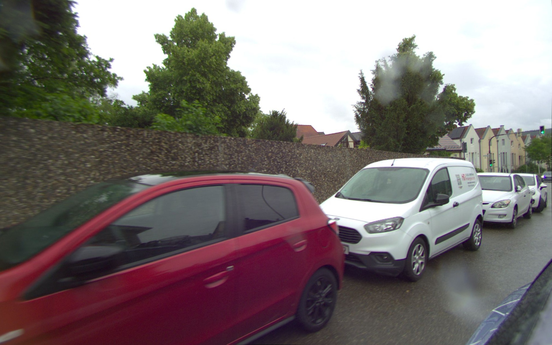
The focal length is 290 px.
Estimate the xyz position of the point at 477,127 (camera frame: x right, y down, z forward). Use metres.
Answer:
(39.90, -7.79, 55.56)

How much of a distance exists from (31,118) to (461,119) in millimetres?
25317

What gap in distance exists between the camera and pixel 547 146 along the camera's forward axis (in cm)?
5586

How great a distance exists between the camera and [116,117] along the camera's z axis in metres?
16.2

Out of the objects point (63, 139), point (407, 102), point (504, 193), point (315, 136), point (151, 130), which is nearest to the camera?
point (63, 139)

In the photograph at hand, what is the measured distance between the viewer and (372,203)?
428 centimetres

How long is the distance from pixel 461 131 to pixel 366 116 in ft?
165

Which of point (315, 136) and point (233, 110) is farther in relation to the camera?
point (315, 136)

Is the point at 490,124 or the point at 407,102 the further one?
the point at 490,124

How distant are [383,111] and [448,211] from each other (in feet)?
43.2

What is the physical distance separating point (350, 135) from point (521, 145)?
53.4 m

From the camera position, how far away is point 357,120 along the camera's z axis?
1664 centimetres

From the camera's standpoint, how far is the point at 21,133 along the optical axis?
174 inches

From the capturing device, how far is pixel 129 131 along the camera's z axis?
17.7ft

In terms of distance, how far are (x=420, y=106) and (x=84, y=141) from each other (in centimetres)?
1479

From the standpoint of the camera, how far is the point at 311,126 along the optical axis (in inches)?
1949

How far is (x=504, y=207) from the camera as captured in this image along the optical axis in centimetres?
743

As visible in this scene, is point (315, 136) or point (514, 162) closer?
point (315, 136)

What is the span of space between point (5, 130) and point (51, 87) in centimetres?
771

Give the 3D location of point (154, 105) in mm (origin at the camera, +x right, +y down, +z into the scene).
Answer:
(-7327, -3798, 17702)

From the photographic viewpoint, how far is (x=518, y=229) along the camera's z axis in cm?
726

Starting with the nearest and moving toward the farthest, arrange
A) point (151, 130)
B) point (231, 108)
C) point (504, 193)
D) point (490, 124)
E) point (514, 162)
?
point (151, 130)
point (504, 193)
point (231, 108)
point (490, 124)
point (514, 162)

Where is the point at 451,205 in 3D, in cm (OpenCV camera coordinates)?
(287, 56, 457)
